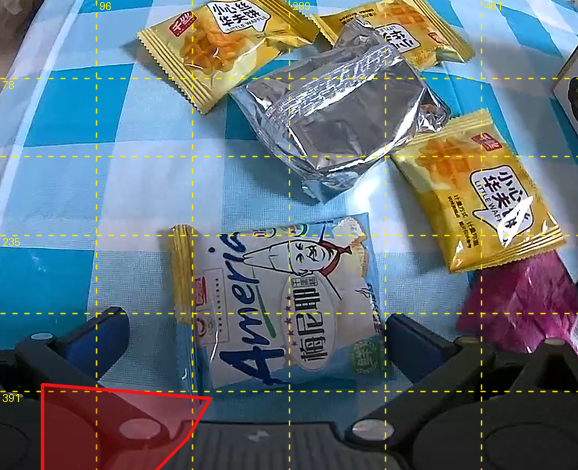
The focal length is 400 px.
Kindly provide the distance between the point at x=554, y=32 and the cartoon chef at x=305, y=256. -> 33.7 cm
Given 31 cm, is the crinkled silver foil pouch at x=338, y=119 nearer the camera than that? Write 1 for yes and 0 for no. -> 1
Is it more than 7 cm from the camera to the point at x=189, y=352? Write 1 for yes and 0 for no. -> 1
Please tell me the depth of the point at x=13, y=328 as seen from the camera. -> 13.7 cm
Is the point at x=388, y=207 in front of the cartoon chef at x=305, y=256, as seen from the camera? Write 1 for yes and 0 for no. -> 0
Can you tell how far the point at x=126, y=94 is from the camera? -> 18.6 cm
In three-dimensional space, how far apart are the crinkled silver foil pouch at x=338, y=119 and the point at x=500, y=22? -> 21.8 cm
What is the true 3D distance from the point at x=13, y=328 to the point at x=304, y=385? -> 12.6 cm
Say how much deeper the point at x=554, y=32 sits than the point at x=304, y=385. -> 12.7 cm
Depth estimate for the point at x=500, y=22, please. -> 25.4 cm
